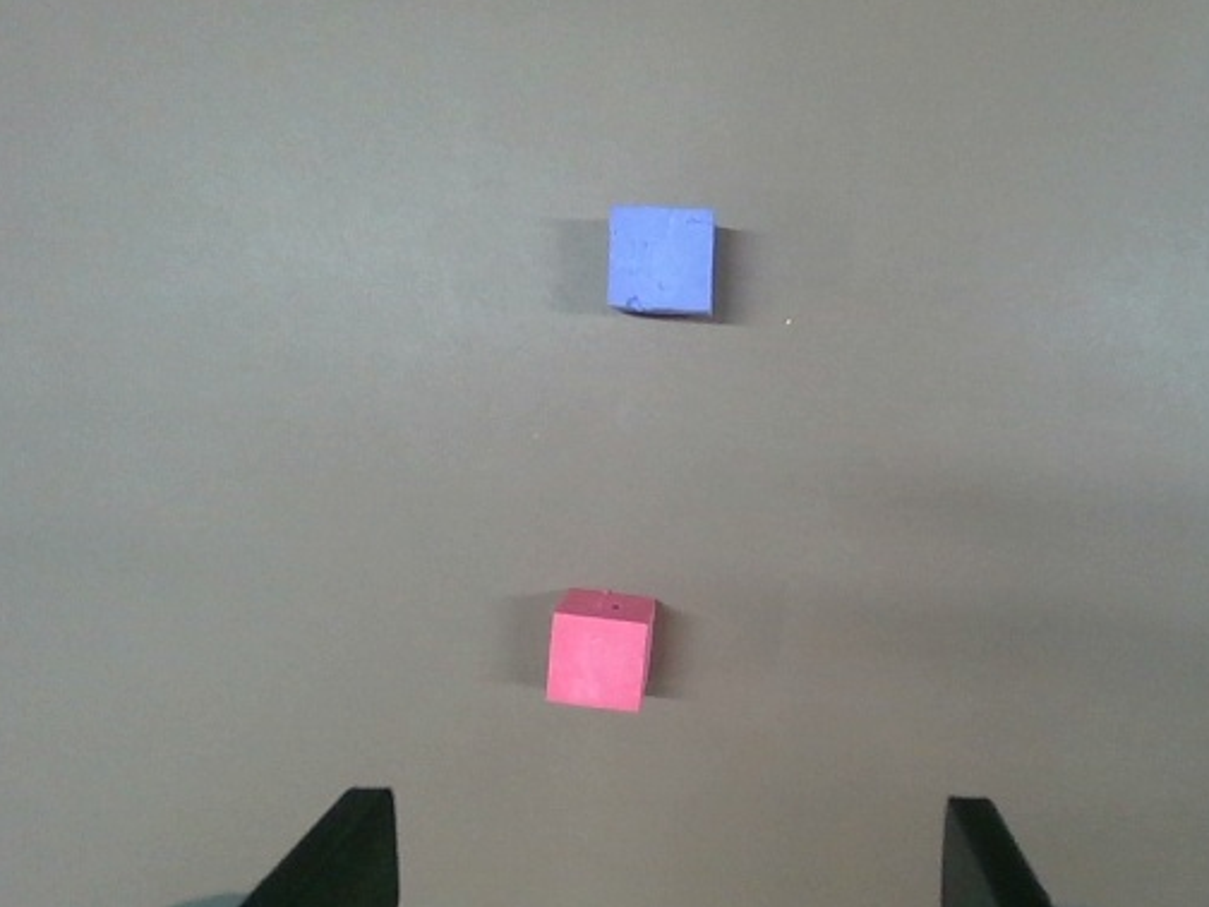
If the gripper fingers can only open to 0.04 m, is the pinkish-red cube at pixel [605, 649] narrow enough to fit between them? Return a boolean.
false
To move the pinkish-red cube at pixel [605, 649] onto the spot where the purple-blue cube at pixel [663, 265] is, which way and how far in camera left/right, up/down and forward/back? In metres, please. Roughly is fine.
0.04 m right, then 0.23 m up, then 0.04 m back
